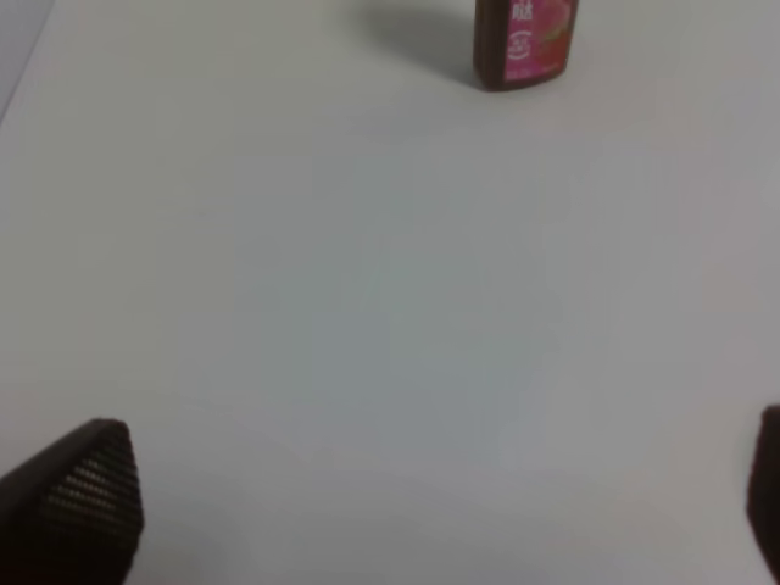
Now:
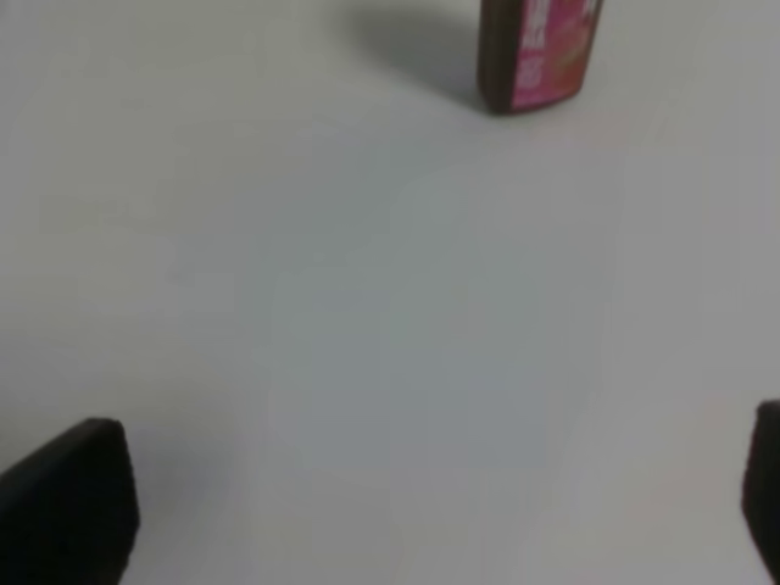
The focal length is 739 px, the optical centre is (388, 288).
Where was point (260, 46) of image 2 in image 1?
[286, 40]
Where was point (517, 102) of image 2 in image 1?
[508, 76]
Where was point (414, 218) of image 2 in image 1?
[419, 165]
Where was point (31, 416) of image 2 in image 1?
[78, 307]
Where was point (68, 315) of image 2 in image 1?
[114, 233]
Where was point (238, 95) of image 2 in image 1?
[266, 75]
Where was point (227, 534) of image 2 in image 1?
[250, 395]
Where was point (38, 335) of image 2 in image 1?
[87, 248]
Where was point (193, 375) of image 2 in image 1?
[222, 278]
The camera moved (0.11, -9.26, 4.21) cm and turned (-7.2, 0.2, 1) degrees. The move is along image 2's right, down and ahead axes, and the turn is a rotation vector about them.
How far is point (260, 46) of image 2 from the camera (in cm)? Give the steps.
Same point in image 1: (286, 40)
Lens distortion: small
With the camera's turn undone = (286, 40) rotated by (7.2, -0.2, -1) degrees = (273, -67)
Disparity in y = -67 - 46 = -113 px
Pixels from centre = -67 - 288 = -355 px
Depth = (focal length × move down - pixels from centre × move ahead) / disparity = (739 × (-9.26) - (-355) × 4.21) / (-113) = (-6843.14 - (-1494.55)) / (-113) = -5348.59 / (-113) = 47.3 cm
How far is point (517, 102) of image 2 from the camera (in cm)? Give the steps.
Same point in image 1: (508, 76)
Lens distortion: small
With the camera's turn undone = (508, 76) rotated by (7.2, -0.2, -1) degrees = (506, -31)
Disparity in y = -31 - 102 = -133 px
Pixels from centre = -31 - 288 = -319 px
Depth = (focal length × move down - pixels from centre × move ahead) / disparity = (739 × (-9.26) - (-319) × 4.21) / (-133) = (-6843.14 - (-1342.99)) / (-133) = -5500.15 / (-133) = 41.4 cm
